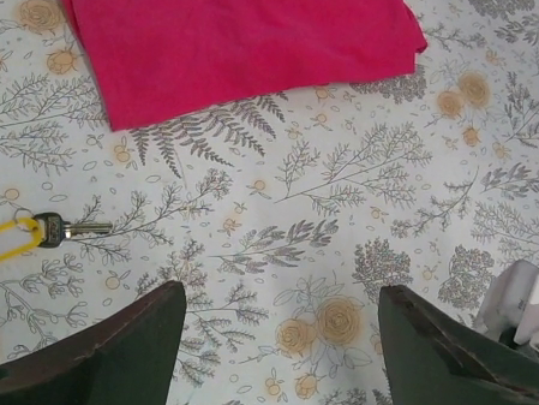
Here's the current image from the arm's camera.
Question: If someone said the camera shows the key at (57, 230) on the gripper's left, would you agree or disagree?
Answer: Agree

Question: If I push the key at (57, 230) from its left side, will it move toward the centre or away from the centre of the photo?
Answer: Toward the centre

